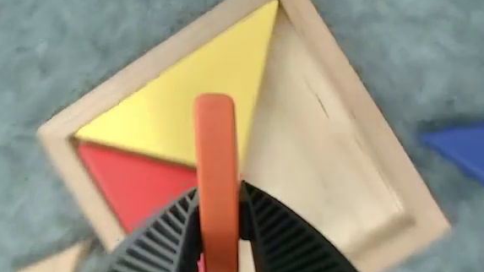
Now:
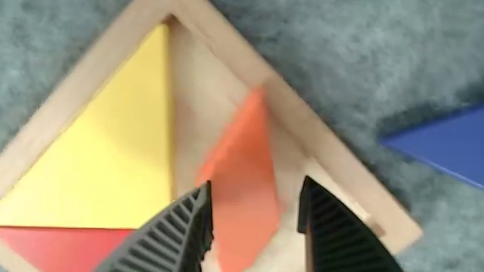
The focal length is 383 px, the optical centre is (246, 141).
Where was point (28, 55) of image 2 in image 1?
[147, 12]
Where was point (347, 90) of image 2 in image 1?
[394, 90]
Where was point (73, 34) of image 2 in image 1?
[187, 3]
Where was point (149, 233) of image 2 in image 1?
on the gripper
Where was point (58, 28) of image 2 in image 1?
out of view
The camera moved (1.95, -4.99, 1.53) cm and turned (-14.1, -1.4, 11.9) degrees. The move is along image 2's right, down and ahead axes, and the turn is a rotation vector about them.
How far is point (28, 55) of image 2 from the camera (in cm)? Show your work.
Match in image 1: (147, 12)
Lens distortion: small
Without the rotation = (147, 12) rotated by (14.1, 1.4, -11.9) degrees = (108, -76)
Disparity in y = -76 - 55 = -131 px
Pixels from centre = -76 - 141 = -217 px
Depth = (focal length · move down - pixels from centre · move ahead) / disparity = (383 · (-4.99) - (-217) · 1.53) / (-131) = (-1911.17 - (-332.01)) / (-131) = -1579.16 / (-131) = 12.1 cm
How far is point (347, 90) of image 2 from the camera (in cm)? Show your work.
Match in image 1: (394, 90)
Lens distortion: small
Without the rotation = (394, 90) rotated by (14.1, 1.4, -11.9) degrees = (392, -46)
Disparity in y = -46 - 90 = -136 px
Pixels from centre = -46 - 141 = -187 px
Depth = (focal length · move down - pixels from centre · move ahead) / disparity = (383 · (-4.99) - (-187) · 1.53) / (-136) = (-1911.17 - (-286.11)) / (-136) = -1625.06 / (-136) = 11.9 cm
